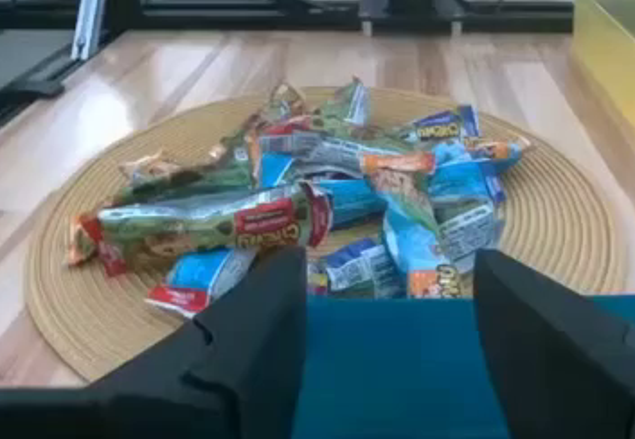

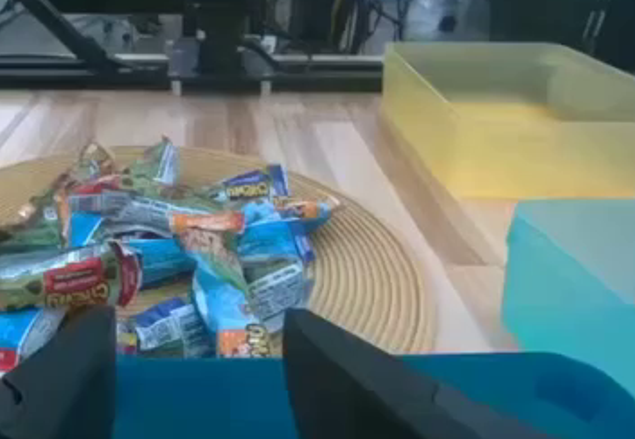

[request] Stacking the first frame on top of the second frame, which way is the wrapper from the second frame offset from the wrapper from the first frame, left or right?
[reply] left
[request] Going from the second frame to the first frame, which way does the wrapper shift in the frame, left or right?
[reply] right
